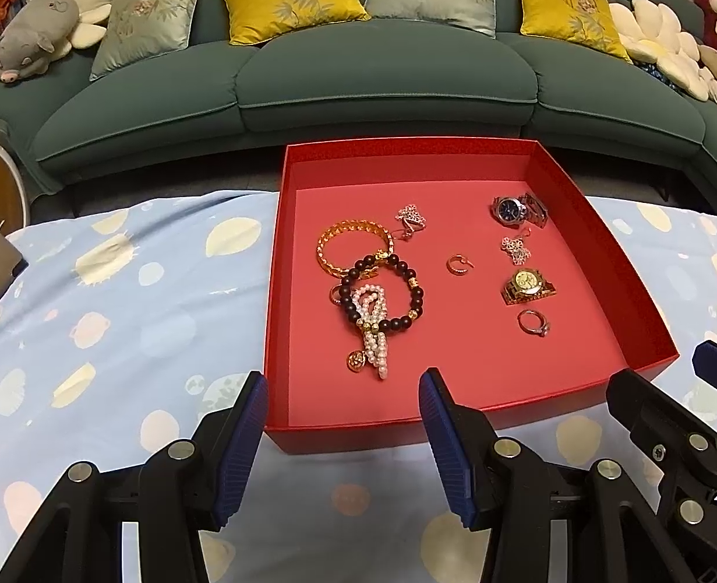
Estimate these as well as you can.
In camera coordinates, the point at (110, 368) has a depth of 20.9 centimetres.
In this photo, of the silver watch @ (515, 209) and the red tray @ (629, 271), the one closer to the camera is the red tray.
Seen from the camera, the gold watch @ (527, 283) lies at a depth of 23.3 centimetres.
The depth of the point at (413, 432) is 16.0 centimetres.
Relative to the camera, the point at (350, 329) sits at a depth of 23.1 centimetres.
